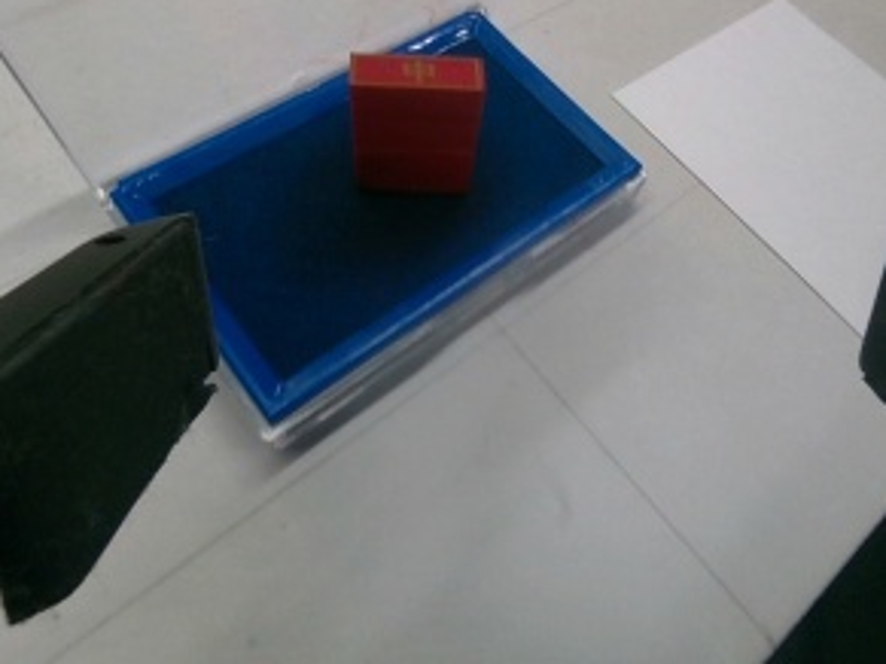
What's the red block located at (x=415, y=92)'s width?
1.3 inches.
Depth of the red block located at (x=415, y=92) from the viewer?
6.8 inches.
